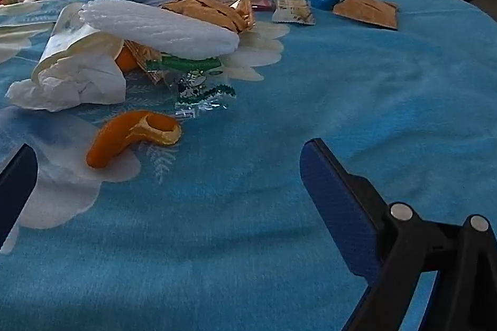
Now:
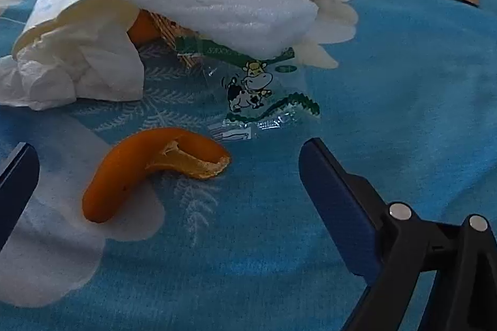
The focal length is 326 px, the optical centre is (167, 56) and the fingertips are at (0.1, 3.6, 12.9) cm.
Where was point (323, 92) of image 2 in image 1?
[249, 94]
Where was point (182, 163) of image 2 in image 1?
[151, 134]
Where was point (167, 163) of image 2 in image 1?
[141, 133]
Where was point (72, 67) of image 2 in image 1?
[77, 83]
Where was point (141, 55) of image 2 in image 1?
[125, 76]
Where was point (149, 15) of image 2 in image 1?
[129, 49]
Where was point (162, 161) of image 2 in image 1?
[137, 132]
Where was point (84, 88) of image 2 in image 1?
[86, 96]
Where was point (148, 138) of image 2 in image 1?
[129, 116]
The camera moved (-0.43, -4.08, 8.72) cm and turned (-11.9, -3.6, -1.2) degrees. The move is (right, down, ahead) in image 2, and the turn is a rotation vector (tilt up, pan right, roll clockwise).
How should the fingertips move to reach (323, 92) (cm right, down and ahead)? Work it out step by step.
Match in image 1: (249, 94)
Lens distortion: large, but it mostly cancels out here
With the camera's turn undone = (249, 94) rotated by (11.9, 3.6, 1.2) degrees = (271, 28)
Disparity in y = 28 - 92 = -64 px
Pixels from centre = 28 - 56 = -28 px
Depth = (focal length · move down - pixels from centre · move ahead) / disparity = (326 · (-4.08) - (-28) · 8.72) / (-64) = (-1330.08 - (-244.16)) / (-64) = -1085.92 / (-64) = 17.0 cm
Right of the camera ≈ 8.9 cm
Down from the camera ≈ 2.1 cm
Offset = (right, down, depth) - fingertips = (8.9, 2.1, 17.0) - (0.1, 3.6, 12.9) = (8.8, -1.5, 4.1) cm
Between the fingers? no
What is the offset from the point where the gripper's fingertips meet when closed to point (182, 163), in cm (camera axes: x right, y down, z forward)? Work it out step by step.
Match in image 1: (151, 134)
Lens distortion: small
With the camera's turn undone = (151, 134) rotated by (11.9, 3.6, 1.2) degrees = (171, 65)
Disparity in y = 65 - 163 = -98 px
Pixels from centre = 65 - 56 = 9 px
Depth = (focal length · move down - pixels from centre · move ahead) / disparity = (326 · (-4.08) - 9 · 8.72) / (-98) = (-1330.08 - 78.48) / (-98) = -1408.56 / (-98) = 14.4 cm
Right of the camera ≈ 0.7 cm
Down from the camera ≈ 5.0 cm
Offset = (right, down, depth) - fingertips = (0.7, 5.0, 14.4) - (0.1, 3.6, 12.9) = (0.6, 1.4, 1.5) cm
Between the fingers? maybe
